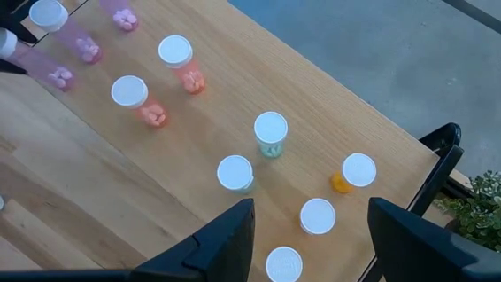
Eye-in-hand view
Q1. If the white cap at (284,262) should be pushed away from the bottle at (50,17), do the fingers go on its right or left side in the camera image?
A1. left

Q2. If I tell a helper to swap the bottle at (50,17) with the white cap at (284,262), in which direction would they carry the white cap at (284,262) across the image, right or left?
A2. left

